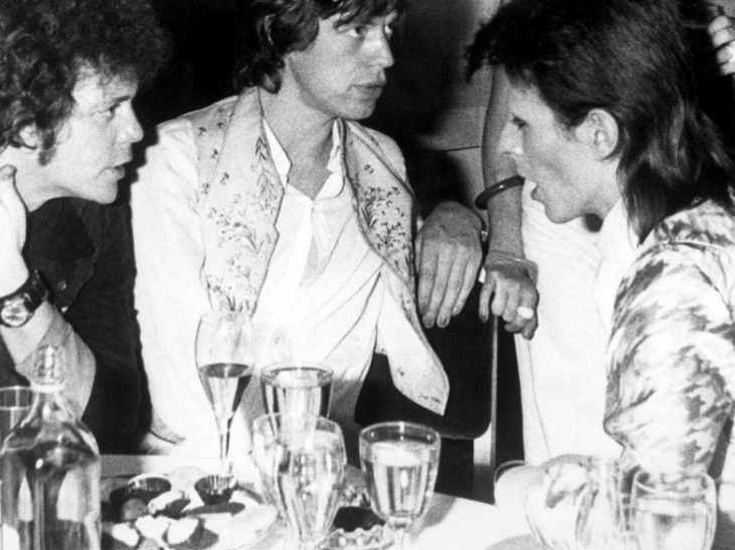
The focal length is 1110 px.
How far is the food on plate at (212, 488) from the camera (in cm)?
110.8
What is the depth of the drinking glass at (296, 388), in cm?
110.0
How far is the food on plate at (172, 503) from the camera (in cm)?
105.2
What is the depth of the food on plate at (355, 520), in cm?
107.5
